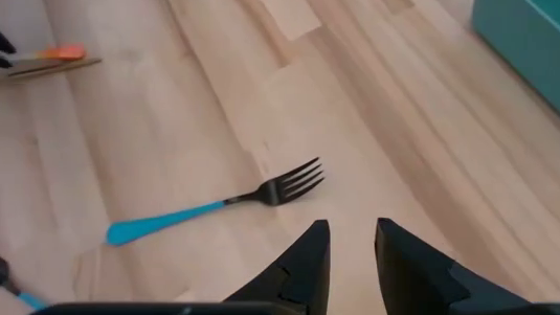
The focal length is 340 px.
Which direction, right or left, gets the teal bin seen at [537, 29] over to the blue handle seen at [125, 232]?
Answer: left
In the picture, does the path from the blue handle to the teal bin seen at [537, 29] go down or up?
Answer: up
